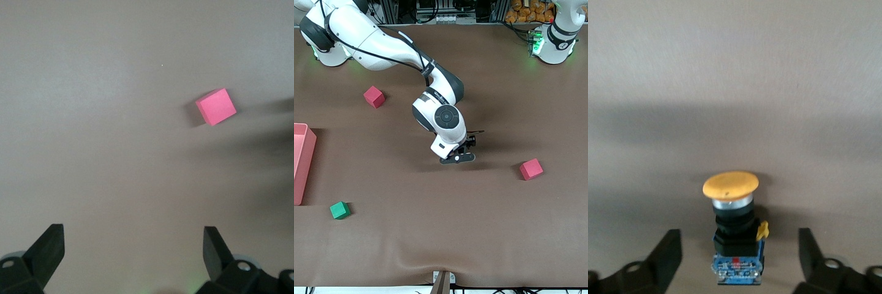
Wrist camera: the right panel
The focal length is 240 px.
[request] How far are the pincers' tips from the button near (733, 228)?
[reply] 0.9 cm
